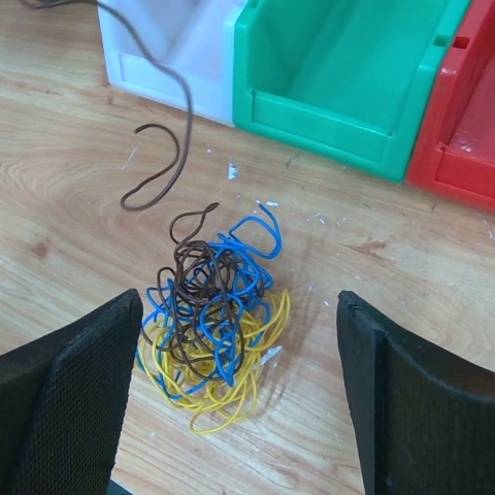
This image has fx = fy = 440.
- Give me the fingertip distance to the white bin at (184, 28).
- approximately 12.4 inches
